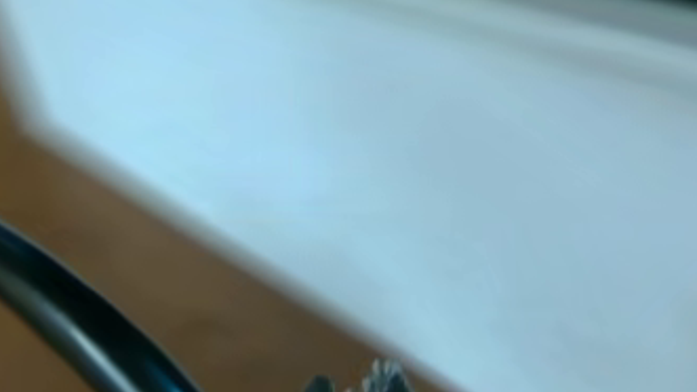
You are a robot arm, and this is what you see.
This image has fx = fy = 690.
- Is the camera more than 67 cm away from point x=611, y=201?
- Nope.
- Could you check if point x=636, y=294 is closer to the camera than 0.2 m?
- Nope.
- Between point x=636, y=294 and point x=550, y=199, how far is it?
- 8.3 cm.
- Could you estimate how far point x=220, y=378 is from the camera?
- 66.1 cm.
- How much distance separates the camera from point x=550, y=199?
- 46.4 cm.
